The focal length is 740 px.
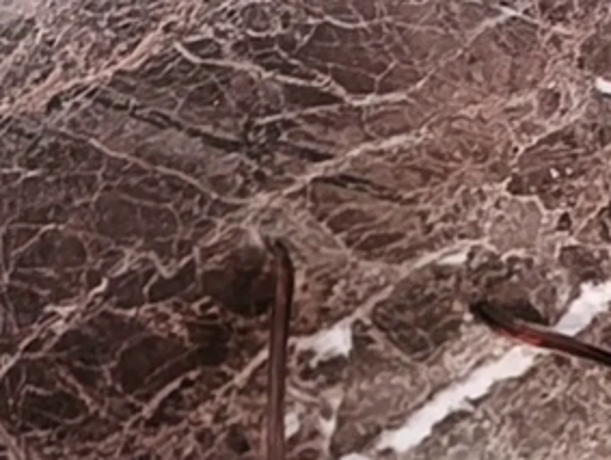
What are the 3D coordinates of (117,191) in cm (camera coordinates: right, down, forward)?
(-3.9, -0.9, 15.2)

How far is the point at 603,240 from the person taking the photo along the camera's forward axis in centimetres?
16.5

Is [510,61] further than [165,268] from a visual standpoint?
Yes

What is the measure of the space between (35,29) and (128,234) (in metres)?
0.053

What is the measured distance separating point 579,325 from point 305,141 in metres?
0.074

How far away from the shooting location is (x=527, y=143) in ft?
0.547

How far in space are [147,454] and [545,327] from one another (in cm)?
9.0

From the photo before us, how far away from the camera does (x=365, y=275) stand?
155 mm

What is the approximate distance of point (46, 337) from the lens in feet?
0.472

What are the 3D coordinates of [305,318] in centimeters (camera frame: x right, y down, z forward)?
(0.0, 1.8, 15.2)

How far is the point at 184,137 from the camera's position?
15.6cm

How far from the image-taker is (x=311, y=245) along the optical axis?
0.509ft

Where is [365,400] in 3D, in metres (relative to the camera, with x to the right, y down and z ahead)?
(0.012, 0.035, 0.150)

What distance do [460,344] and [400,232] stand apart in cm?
2.7

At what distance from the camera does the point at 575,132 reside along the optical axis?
16.9 centimetres

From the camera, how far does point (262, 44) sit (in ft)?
0.534

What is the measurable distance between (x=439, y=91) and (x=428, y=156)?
16mm

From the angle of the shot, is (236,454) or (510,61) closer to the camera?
(236,454)

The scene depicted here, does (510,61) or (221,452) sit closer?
(221,452)

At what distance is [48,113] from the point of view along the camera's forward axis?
153mm
